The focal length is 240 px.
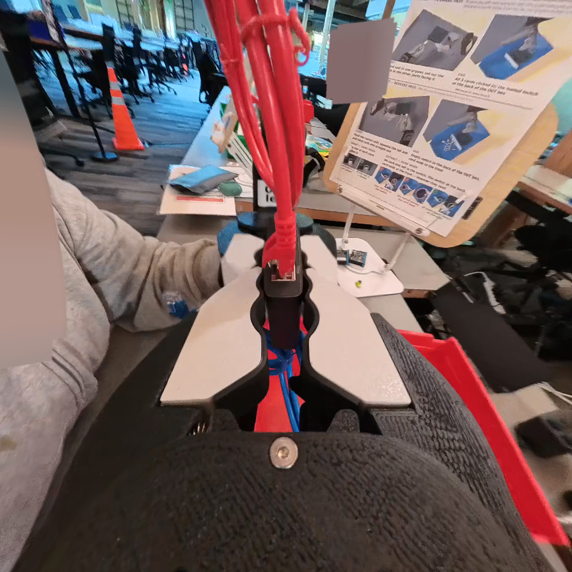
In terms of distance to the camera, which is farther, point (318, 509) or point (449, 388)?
point (449, 388)

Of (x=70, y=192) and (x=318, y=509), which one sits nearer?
(x=318, y=509)

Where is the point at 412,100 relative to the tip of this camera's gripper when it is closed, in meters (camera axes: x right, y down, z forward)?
(0.231, -0.330, 0.293)

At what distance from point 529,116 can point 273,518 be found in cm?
55.6

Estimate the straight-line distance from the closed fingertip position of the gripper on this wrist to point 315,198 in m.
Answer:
0.688

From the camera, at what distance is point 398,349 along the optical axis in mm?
79

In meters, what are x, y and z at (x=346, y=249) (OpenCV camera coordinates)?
(0.166, -0.099, 0.659)

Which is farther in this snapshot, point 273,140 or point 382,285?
point 382,285

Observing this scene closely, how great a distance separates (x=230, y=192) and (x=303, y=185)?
272 mm

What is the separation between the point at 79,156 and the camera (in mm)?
2456

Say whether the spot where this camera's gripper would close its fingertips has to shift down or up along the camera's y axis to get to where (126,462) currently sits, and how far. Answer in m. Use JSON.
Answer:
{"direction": "down", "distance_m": 0.046}

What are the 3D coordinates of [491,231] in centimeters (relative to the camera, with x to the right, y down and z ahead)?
(211.2, -56.3, 247.1)

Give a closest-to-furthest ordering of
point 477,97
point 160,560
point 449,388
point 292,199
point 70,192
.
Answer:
point 160,560 → point 449,388 → point 292,199 → point 70,192 → point 477,97

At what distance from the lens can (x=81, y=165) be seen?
7.626 feet

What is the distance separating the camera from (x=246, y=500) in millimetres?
43

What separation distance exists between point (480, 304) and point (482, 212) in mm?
214

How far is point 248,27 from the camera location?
2.56 inches

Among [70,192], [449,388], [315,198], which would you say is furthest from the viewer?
[315,198]

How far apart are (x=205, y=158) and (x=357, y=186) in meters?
0.618

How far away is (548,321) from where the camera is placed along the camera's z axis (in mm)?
1256

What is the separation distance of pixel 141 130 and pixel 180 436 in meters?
4.455

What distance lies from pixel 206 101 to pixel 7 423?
15.605 feet

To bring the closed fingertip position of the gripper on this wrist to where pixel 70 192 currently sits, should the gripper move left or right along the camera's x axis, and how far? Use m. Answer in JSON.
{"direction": "left", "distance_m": 0.262}

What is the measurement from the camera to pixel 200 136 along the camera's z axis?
41.31 inches

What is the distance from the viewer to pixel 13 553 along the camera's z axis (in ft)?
0.615

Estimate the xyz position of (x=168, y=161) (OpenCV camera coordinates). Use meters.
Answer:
(-1.371, -1.461, 2.806)

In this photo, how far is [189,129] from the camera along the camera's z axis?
12.362ft
